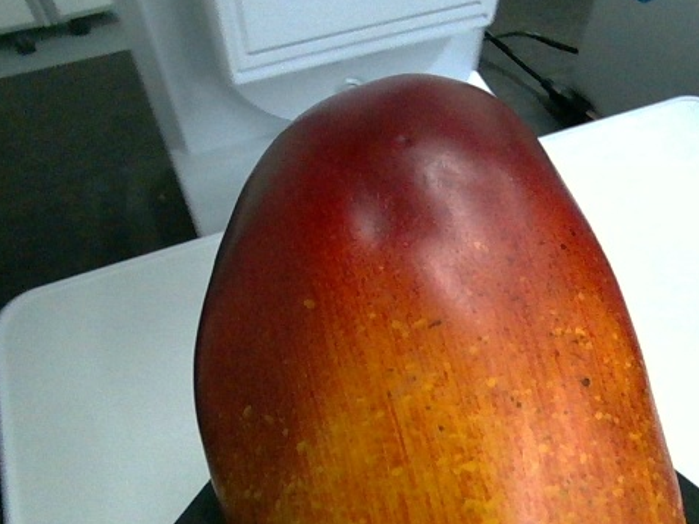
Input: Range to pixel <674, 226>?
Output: 27 cm
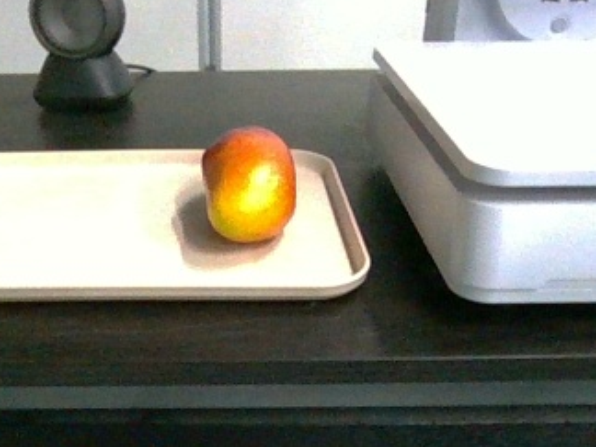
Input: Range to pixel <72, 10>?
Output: 71 cm
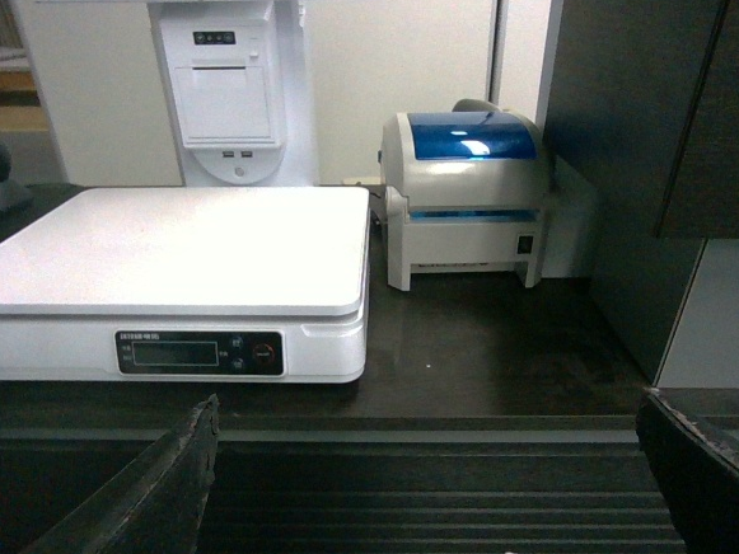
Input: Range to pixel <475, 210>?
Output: 53 cm
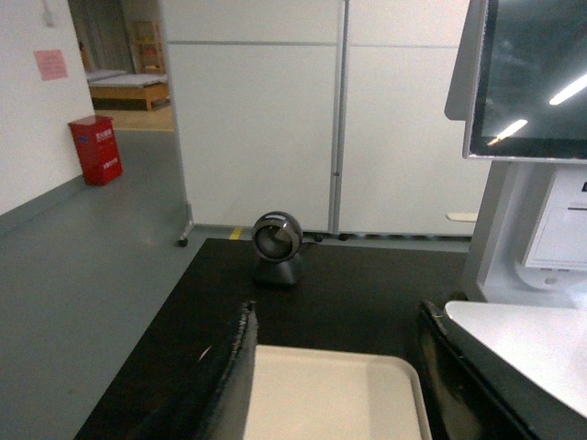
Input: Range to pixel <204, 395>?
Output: 7 cm
